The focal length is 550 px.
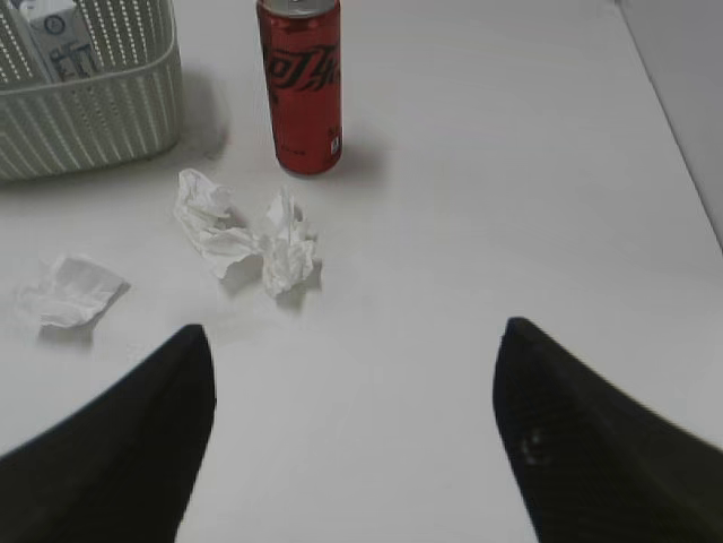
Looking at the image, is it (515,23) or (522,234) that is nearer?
(522,234)

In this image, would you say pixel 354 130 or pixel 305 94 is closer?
pixel 305 94

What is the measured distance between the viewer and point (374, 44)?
604 mm

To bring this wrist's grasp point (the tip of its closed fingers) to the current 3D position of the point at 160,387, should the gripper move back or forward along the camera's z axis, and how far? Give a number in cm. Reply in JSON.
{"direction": "back", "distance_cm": 2.9}

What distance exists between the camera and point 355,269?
1.397 ft

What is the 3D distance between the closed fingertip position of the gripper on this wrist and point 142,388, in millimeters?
46

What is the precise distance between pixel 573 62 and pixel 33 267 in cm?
54.6

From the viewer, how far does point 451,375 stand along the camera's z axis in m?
0.38

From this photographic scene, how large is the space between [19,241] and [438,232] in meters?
0.33

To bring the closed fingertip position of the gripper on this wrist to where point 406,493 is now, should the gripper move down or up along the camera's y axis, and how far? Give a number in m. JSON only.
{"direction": "down", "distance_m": 0.118}

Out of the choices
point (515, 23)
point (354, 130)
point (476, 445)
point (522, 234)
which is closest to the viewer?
point (476, 445)

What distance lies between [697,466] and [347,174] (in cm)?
43.2

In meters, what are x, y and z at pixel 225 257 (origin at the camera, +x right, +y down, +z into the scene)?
(-0.101, 0.005, 0.403)

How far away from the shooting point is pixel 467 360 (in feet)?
1.26

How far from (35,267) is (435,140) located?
1.135 feet

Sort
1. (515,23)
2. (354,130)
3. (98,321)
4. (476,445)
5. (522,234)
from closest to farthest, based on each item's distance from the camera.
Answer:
1. (476,445)
2. (98,321)
3. (522,234)
4. (354,130)
5. (515,23)

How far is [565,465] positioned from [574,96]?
0.54 metres

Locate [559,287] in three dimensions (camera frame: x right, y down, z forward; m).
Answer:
(0.149, 0.028, 0.423)

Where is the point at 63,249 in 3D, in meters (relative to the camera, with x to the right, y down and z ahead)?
(-0.229, -0.001, 0.427)

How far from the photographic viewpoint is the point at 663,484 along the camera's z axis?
0.210 feet

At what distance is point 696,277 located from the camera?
433 millimetres

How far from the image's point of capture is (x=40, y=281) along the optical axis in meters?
0.39

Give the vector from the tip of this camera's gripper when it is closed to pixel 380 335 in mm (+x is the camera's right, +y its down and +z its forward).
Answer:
(13, 34, 272)

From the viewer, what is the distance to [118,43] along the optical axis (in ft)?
1.72

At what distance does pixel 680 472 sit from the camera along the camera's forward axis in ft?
0.22

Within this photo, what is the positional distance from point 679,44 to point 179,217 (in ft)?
1.60

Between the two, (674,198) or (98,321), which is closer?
(98,321)
